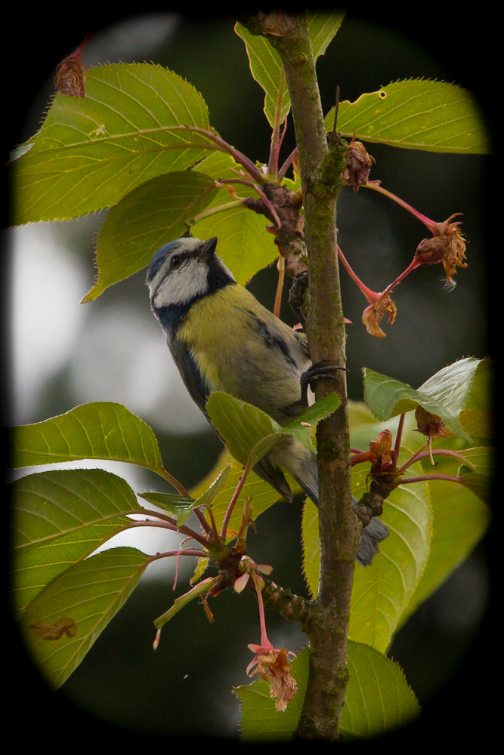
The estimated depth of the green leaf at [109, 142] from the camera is 11.0in.
